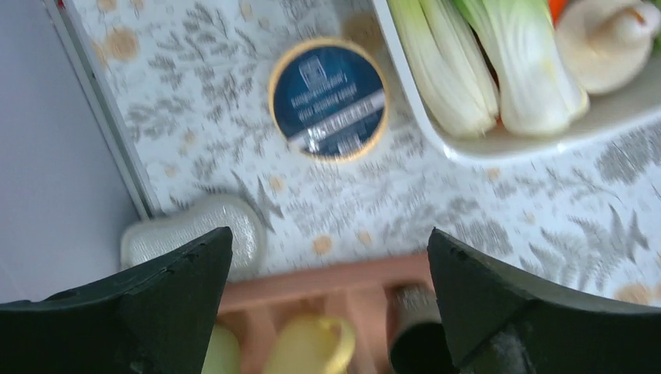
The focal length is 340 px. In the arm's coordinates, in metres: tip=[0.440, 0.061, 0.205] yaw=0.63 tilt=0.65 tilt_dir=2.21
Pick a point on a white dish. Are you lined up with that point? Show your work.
White dish: at (625, 111)
Going straight down, the gripper lands at: (331, 167)
Offset right in the image ≈ 0.228 m
Offset up in the image ≈ 0.055 m
Image right, in the arm's axes = (cos(yaw), sin(yaw)) = (cos(0.63), sin(0.63)) = (0.808, 0.589)
Image up, in the arm's axes = (-sin(yaw), cos(yaw)) = (-0.589, 0.808)
Move = offset right × image right + offset up × image up = 0.228 × (0.808, 0.589) + 0.055 × (-0.589, 0.808) = (0.152, 0.179) m
New position = tip + move = (0.440, 0.061) + (0.152, 0.179) = (0.592, 0.240) m
Length of the move = √(0.152² + 0.179²) = 0.235 m
Lined up (within 0.02 m)? 0.235 ≥ 0.02, so no
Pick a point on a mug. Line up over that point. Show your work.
Mug: at (312, 348)
Going straight down, the gripper lands at: (331, 167)
Offset right in the image ≈ -0.016 m
Offset up in the image ≈ -0.149 m
Image right, in the arm's axes = (cos(yaw), sin(yaw)) = (cos(0.63), sin(0.63)) = (0.808, 0.589)
Image up, in the arm's axes = (-sin(yaw), cos(yaw)) = (-0.589, 0.808)
Move = offset right × image right + offset up × image up = -0.016 × (0.808, 0.589) + (-0.149) × (-0.589, 0.808) = (0.075, -0.130) m
New position = tip + move = (0.440, 0.061) + (0.075, -0.130) = (0.515, -0.069) m
Length of the move = √(0.075² + (-0.130)²) = 0.150 m
Lined up to begin with (within 0.02 m)? 0.150 ≥ 0.02, so no
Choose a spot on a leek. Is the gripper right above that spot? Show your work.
Leek: at (545, 101)
Going straight down, the gripper lands at: (331, 167)
Offset right in the image ≈ 0.158 m
Offset up in the image ≈ 0.062 m
Image right, in the arm's axes = (cos(yaw), sin(yaw)) = (cos(0.63), sin(0.63)) = (0.808, 0.589)
Image up, in the arm's axes = (-sin(yaw), cos(yaw)) = (-0.589, 0.808)
Move = offset right × image right + offset up × image up = 0.158 × (0.808, 0.589) + 0.062 × (-0.589, 0.808) = (0.091, 0.143) m
New position = tip + move = (0.440, 0.061) + (0.091, 0.143) = (0.531, 0.204) m
Length of the move = √(0.091² + 0.143²) = 0.169 m
Lined up (within 0.02 m)? 0.169 ≥ 0.02, so no
